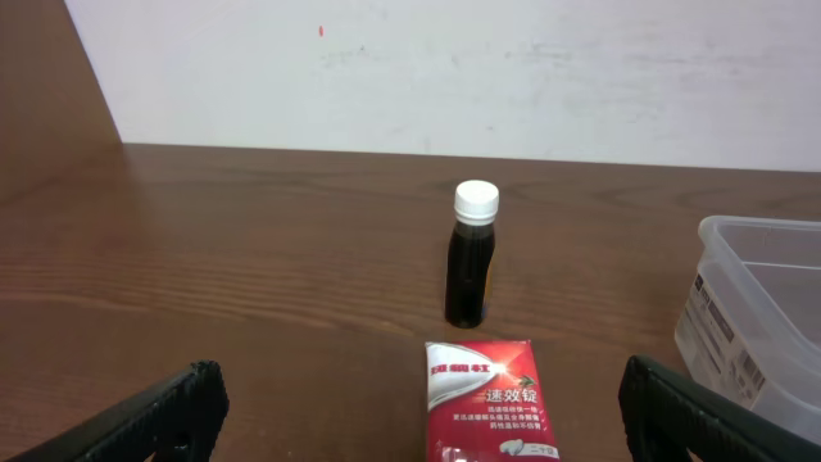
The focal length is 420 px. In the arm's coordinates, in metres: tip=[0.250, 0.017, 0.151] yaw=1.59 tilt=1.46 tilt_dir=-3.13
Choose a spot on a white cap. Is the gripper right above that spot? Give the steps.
White cap: pixel (477, 193)
Going straight down, the gripper lands: below the picture
Offset right in the picture ≈ 0.045 m
Offset up in the picture ≈ 0.188 m
Picture right, in the arm's axes = (cos(yaw), sin(yaw)) = (cos(1.59), sin(1.59)) = (-0.019, 1.000)
Picture up, in the arm's axes = (-sin(yaw), cos(yaw)) = (-1.000, -0.019)
Move = offset right · picture right + offset up · picture up = 0.045 · (-0.019, 1.000) + 0.188 · (-1.000, -0.019) = (-0.189, 0.041) m
Target = tip + move = (0.250, 0.017) + (-0.189, 0.041) = (0.061, 0.058) m
Distance to move = √((-0.189)² + 0.041²) = 0.193 m
Lined up (within 0.02 m)? 0.193 ≥ 0.02, so no
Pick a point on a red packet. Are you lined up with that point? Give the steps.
Red packet: pixel (489, 421)
Going straight down, the gripper lands: below the picture
Offset right in the picture ≈ 0.044 m
Offset up in the picture ≈ 0.071 m
Picture right, in the arm's axes = (cos(yaw), sin(yaw)) = (cos(1.59), sin(1.59)) = (-0.019, 1.000)
Picture up, in the arm's axes = (-sin(yaw), cos(yaw)) = (-1.000, -0.019)
Move = offset right · picture right + offset up · picture up = 0.044 · (-0.019, 1.000) + 0.071 · (-1.000, -0.019) = (-0.072, 0.043) m
Target = tip + move = (0.250, 0.017) + (-0.072, 0.043) = (0.178, 0.060) m
Distance to move = √((-0.072)² + 0.043²) = 0.084 m
Lined up (within 0.02 m)? 0.084 ≥ 0.02, so no
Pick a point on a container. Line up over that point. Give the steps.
Container: pixel (748, 329)
Going straight down, the gripper lands: below the picture
Offset right in the picture ≈ 0.189 m
Offset up in the picture ≈ 0.102 m
Picture right, in the arm's axes = (cos(yaw), sin(yaw)) = (cos(1.59), sin(1.59)) = (-0.019, 1.000)
Picture up, in the arm's axes = (-sin(yaw), cos(yaw)) = (-1.000, -0.019)
Move = offset right · picture right + offset up · picture up = 0.189 · (-0.019, 1.000) + 0.102 · (-1.000, -0.019) = (-0.106, 0.187) m
Target = tip + move = (0.250, 0.017) + (-0.106, 0.187) = (0.144, 0.204) m
Distance to move = √((-0.106)² + 0.187²) = 0.215 m
Already lined up (within 0.02 m)? 0.215 ≥ 0.02, so no
